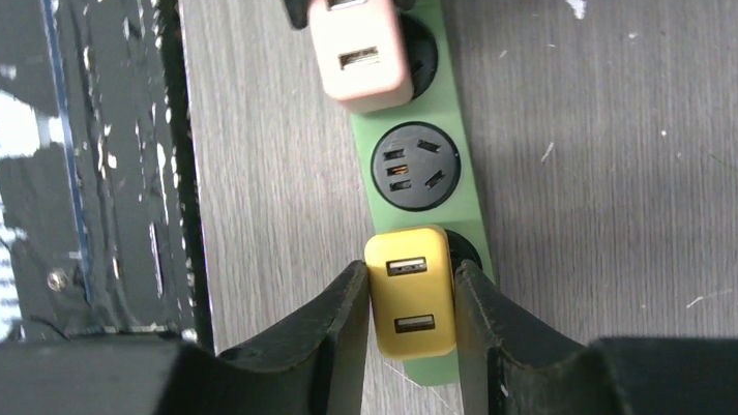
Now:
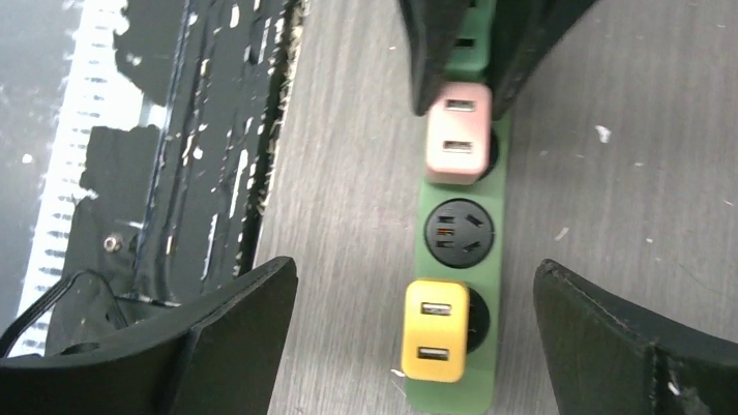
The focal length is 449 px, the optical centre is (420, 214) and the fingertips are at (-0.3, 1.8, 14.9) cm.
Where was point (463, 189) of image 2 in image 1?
[403, 111]
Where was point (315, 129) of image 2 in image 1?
[226, 99]
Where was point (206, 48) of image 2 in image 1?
[81, 34]
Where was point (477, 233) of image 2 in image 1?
[437, 160]
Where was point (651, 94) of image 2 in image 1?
out of view
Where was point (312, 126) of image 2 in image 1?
[222, 97]
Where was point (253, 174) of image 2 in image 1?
[175, 169]
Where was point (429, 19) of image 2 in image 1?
out of view
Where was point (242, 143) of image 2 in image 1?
[154, 137]
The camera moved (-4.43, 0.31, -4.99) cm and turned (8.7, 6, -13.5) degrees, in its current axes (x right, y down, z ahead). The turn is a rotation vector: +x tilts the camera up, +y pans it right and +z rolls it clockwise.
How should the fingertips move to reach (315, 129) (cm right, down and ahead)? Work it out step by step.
In image 1: (226, 99)
Lens distortion: small
With the camera's turn undone = (226, 99) rotated by (-8.7, -6, 13.5) degrees = (201, 117)
Disparity in x = 201 - 315 = -114 px
Pixels from centre = 201 - 420 = -219 px
Depth = (focal length × move right - pixels from centre × move ahead) / disparity = (449 × (-4.43) - (-219) × (-4.99)) / (-114) = (-1989.07 - 1092.81) / (-114) = -3081.88 / (-114) = 27.0 cm
Right of the camera = (x - centre x) × depth / focal length = (315 - 420) × 27.0 / 449 = -6.3 cm
Down from the camera = (y - centre y) × depth / focal length = (129 - 214) × 27.0 / 449 = -5.1 cm
Offset = (right, down, depth) - fingertips = (-6.3, -5.1, 27.0) - (-0.3, 1.8, 14.9) = (-6.0, -6.9, 12.1) cm
If I closed now, would that point be between the fingertips? no
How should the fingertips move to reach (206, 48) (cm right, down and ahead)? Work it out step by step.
In image 1: (81, 34)
Lens distortion: small
With the camera's turn undone = (81, 34) rotated by (-8.7, -6, 13.5) degrees = (73, 18)
Disparity in x = 73 - 206 = -133 px
Pixels from centre = 73 - 420 = -347 px
Depth = (focal length × move right - pixels from centre × move ahead) / disparity = (449 × (-4.43) - (-347) × (-4.99)) / (-133) = (-1989.07 - 1731.53) / (-133) = -3720.6 / (-133) = 28.0 cm
Right of the camera ≈ -13.5 cm
Down from the camera ≈ -10.5 cm
Offset = (right, down, depth) - fingertips = (-13.5, -10.5, 28.0) - (-0.3, 1.8, 14.9) = (-13.2, -12.3, 13.1) cm
If I closed now, would that point be between the fingertips? no
